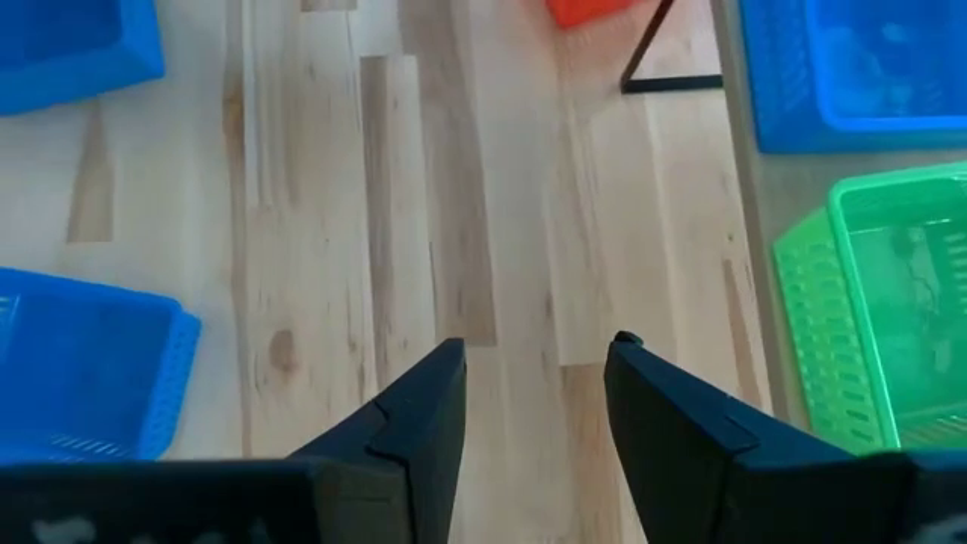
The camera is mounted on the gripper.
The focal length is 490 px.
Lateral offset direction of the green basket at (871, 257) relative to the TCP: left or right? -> To line up with the green basket at (871, 257), the gripper must shift right.
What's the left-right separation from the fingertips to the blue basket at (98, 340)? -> Lining my fingers up with the blue basket at (98, 340) takes a sideways move of 28.5 cm left.
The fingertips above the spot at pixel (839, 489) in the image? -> Yes.
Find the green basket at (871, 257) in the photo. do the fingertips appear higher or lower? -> In the photo, the fingertips appear lower than the green basket at (871, 257).
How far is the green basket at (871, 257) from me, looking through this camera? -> The green basket at (871, 257) appears at a camera distance of 23.1 cm.
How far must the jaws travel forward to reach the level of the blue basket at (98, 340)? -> Ignoring sideways offset, the blue basket at (98, 340) is ahead of the fingertips along the gripper's axis by 20.5 cm.
